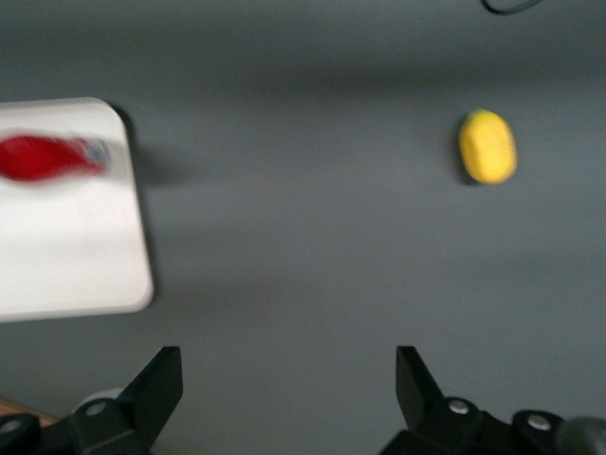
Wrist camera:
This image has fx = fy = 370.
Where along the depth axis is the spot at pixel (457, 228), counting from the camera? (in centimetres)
47.9
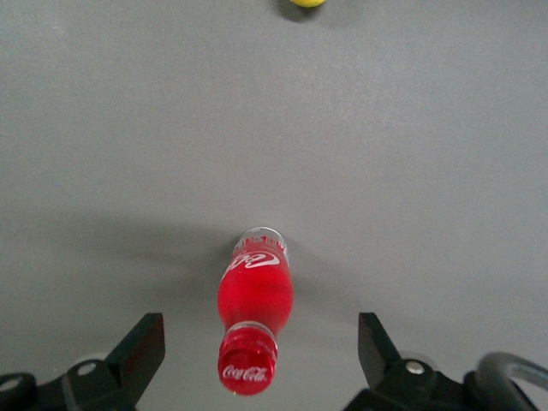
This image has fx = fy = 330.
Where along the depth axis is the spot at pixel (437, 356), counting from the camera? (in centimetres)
35.2
